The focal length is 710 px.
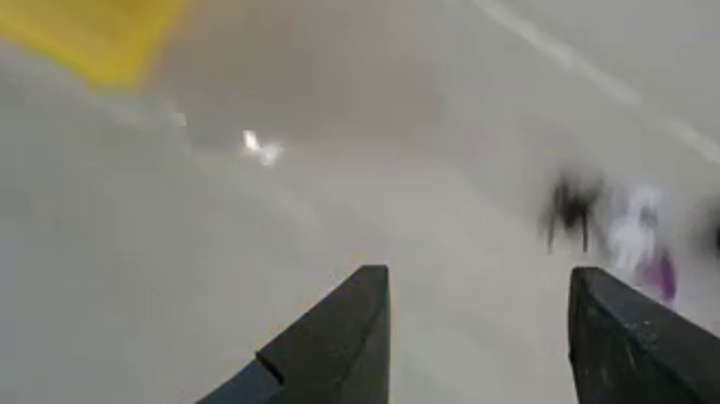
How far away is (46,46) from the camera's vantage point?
199mm

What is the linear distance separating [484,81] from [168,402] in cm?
17.6

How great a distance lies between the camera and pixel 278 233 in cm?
27.4

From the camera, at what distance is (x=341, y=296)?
94 mm

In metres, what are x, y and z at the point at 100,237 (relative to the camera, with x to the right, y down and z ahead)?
(-0.094, 0.013, 0.270)

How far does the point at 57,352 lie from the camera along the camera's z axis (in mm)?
279

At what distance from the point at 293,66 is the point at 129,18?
57mm

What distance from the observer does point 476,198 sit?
27.6cm

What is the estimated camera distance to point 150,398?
28.6 cm

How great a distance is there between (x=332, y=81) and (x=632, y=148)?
0.403 feet

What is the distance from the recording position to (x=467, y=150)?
0.891 feet

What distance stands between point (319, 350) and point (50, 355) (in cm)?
23.4

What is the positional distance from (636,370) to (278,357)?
0.041m

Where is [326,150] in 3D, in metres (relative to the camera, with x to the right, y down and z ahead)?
(-0.012, -0.019, 0.268)

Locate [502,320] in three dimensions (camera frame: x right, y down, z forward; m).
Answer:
(0.059, 0.049, 0.289)

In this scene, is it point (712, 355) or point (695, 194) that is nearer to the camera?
point (712, 355)

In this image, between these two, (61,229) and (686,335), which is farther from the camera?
(61,229)

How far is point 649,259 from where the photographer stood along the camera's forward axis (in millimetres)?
284

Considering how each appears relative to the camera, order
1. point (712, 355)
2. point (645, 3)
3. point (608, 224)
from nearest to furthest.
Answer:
point (712, 355), point (645, 3), point (608, 224)

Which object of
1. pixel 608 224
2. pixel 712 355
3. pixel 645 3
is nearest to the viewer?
pixel 712 355

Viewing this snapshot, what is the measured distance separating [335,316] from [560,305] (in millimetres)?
222

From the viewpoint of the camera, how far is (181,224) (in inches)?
10.65

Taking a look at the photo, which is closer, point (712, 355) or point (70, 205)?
point (712, 355)
